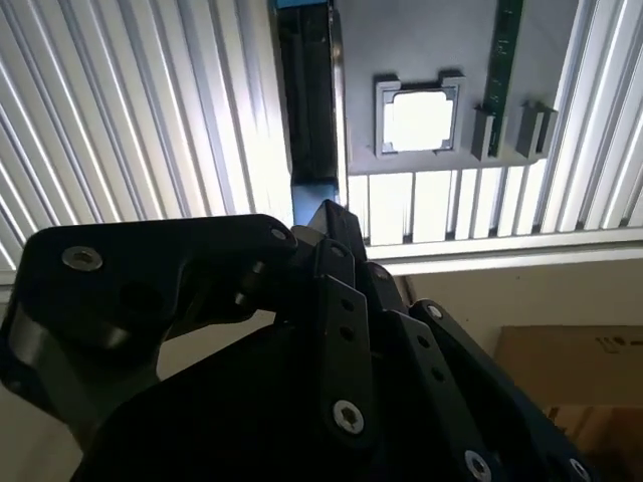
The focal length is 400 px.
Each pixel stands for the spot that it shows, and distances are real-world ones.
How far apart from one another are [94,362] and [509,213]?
356mm

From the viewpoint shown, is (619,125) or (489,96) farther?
(619,125)

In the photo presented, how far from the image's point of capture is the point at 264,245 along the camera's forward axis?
100mm

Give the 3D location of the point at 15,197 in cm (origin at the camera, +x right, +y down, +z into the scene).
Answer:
(-26.6, -3.8, 34.2)

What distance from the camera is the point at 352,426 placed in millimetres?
62

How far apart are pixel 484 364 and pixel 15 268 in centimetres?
44.3

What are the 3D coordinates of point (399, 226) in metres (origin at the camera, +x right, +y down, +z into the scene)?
(0.071, -0.013, 0.359)

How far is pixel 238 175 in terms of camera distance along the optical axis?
33.3cm

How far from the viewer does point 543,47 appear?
275 mm

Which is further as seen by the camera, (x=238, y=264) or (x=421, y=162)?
(x=421, y=162)

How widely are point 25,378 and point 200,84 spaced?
0.270 metres

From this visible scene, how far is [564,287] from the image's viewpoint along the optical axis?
118.2 cm

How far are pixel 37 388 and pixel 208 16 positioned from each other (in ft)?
0.895

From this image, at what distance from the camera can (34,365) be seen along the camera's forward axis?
0.063m

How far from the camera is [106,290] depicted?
69 mm

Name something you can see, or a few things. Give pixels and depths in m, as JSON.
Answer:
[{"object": "chip", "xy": [420, 118], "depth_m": 0.289}, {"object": "disk", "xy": [305, 110], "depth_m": 0.156}]

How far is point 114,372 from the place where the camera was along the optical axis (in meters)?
0.065

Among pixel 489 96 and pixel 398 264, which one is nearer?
pixel 489 96
